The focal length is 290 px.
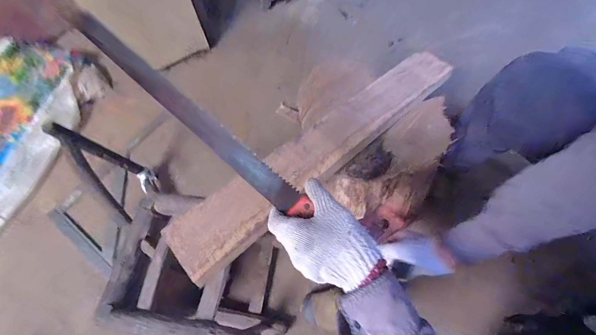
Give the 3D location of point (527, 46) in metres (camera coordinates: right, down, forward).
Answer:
(1.062, -0.561, 1.324)

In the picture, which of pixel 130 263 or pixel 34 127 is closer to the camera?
pixel 130 263

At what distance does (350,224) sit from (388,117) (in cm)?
38.2

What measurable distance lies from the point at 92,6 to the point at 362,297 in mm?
1313

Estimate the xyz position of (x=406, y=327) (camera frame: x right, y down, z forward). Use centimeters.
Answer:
(10.9, 16.2, 29.0)

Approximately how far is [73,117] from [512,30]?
195.7 cm

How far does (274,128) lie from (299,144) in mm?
1012

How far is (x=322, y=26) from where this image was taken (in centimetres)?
157.8

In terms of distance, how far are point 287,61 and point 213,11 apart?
1.455 feet

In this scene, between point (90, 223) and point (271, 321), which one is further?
point (90, 223)

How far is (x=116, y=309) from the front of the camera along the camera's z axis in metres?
0.512

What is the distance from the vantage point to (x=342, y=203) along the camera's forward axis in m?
0.726

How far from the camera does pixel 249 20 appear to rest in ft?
4.700

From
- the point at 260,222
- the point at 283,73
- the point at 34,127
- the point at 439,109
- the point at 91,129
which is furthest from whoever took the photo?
the point at 283,73

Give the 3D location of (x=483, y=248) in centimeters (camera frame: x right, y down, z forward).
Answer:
(29.2, 12.8, 45.1)

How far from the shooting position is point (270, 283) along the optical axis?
0.829 m

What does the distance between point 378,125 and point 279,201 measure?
36.3cm

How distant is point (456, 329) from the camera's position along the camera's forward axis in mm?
714

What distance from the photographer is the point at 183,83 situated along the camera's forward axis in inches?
54.30

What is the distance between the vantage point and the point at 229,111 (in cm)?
153.1

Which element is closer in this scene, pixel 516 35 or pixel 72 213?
pixel 72 213

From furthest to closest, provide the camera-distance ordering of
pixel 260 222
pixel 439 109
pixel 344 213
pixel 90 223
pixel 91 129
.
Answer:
pixel 91 129 → pixel 90 223 → pixel 439 109 → pixel 260 222 → pixel 344 213

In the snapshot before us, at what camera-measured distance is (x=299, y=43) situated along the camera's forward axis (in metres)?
1.590
